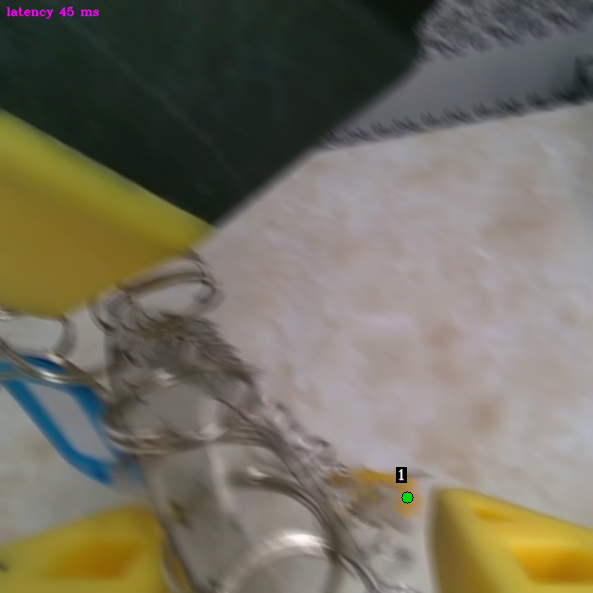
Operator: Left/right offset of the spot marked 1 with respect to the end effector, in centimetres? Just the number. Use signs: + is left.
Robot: -4.8
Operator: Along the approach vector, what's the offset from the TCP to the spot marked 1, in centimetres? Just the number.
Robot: 16.1
